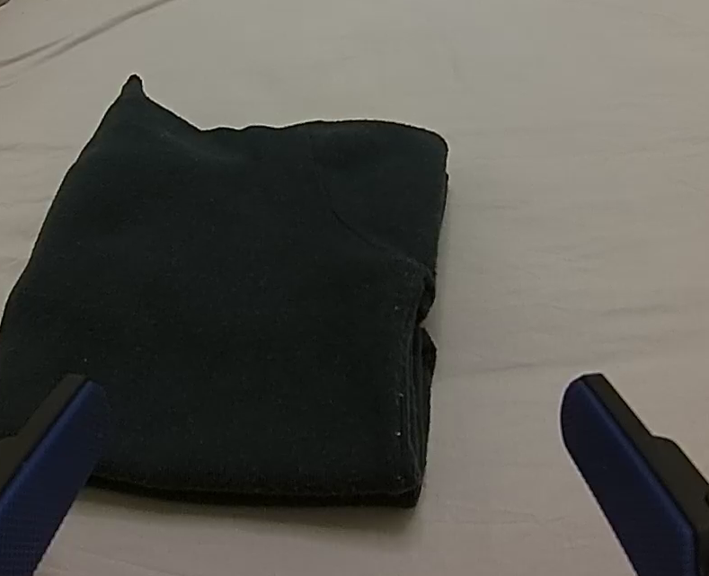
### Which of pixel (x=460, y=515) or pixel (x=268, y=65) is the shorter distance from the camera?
pixel (x=460, y=515)

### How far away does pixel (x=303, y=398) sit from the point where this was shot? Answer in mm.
241 mm

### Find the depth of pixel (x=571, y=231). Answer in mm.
320 mm

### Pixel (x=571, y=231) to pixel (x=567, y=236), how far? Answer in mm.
5 mm

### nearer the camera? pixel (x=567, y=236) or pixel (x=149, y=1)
pixel (x=567, y=236)

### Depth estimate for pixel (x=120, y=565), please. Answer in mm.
205 mm

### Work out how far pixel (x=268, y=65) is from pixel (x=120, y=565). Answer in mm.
445 mm

